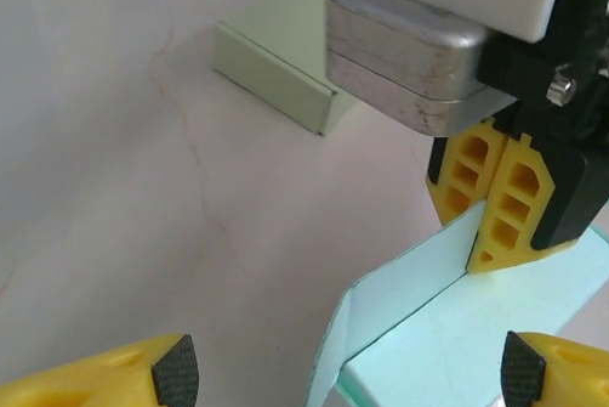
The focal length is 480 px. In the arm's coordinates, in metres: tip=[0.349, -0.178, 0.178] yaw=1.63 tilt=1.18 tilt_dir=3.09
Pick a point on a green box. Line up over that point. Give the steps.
Green box: at (272, 60)
Where the gripper would land: below the picture
Offset right in the picture ≈ -0.023 m
Offset up in the picture ≈ 0.247 m
Picture right, in the arm's axes = (cos(yaw), sin(yaw)) = (cos(1.63), sin(1.63)) = (-0.059, 0.998)
Picture up, in the arm's axes = (-sin(yaw), cos(yaw)) = (-0.998, -0.059)
Move = offset right * picture right + offset up * picture up = -0.023 * (-0.059, 0.998) + 0.247 * (-0.998, -0.059) = (-0.245, -0.038) m
New position = tip + move = (0.349, -0.178) + (-0.245, -0.038) = (0.104, -0.216) m
Length of the move = sqrt((-0.245)^2 + (-0.038)^2) = 0.248 m
Lined up already (within 0.02 m)? 0.248 >= 0.02, so no
